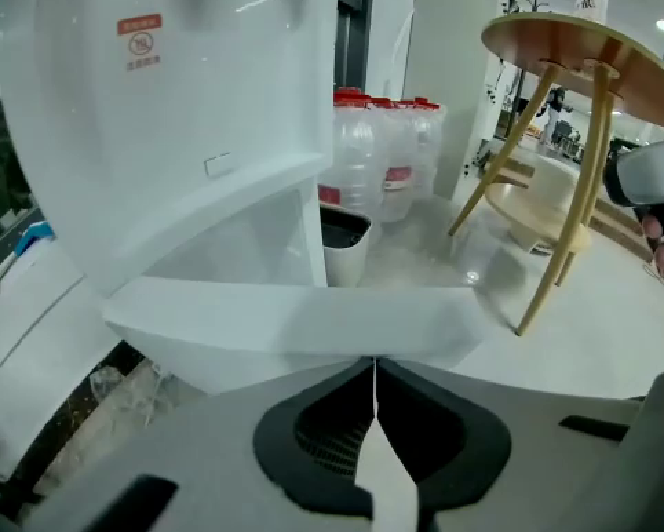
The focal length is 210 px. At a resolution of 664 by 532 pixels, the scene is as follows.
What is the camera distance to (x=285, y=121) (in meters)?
0.21

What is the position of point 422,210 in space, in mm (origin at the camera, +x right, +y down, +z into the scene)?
(446, -283, 949)

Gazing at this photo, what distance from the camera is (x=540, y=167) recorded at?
53.9cm

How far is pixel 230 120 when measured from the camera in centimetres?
17.1

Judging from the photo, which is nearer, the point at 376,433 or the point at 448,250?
the point at 376,433

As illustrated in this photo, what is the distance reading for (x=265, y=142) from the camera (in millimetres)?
210

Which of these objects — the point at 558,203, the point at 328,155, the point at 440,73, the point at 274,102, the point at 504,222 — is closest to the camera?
the point at 274,102

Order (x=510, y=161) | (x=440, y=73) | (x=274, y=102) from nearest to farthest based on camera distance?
(x=274, y=102) < (x=440, y=73) < (x=510, y=161)

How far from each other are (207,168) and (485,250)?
923 millimetres

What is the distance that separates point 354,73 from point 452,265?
119.2 cm

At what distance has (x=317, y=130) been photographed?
23.1cm

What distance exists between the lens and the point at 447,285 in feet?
1.97

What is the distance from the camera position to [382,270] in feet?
2.19

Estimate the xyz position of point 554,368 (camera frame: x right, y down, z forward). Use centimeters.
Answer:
(59.2, 30.3, 33.9)

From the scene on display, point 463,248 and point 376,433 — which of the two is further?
point 463,248

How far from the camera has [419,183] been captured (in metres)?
0.92

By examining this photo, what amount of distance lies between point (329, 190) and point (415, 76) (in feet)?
2.80

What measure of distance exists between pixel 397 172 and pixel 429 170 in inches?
13.00

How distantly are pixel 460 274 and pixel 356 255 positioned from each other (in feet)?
1.34

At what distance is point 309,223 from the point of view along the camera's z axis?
356mm

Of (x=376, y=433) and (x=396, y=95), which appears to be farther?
(x=396, y=95)

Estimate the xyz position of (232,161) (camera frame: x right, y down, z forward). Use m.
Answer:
(-0.105, -0.103, 0.194)

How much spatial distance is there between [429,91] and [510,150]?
0.61 metres
